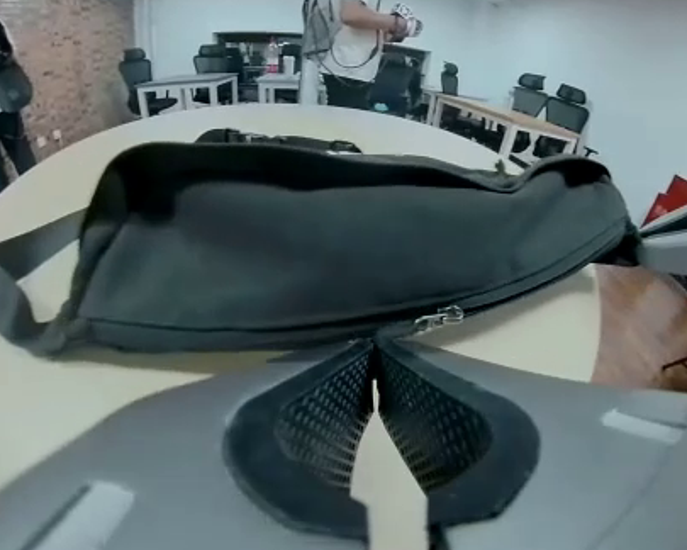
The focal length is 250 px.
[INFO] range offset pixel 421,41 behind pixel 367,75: 1.89m
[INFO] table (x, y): 485,109
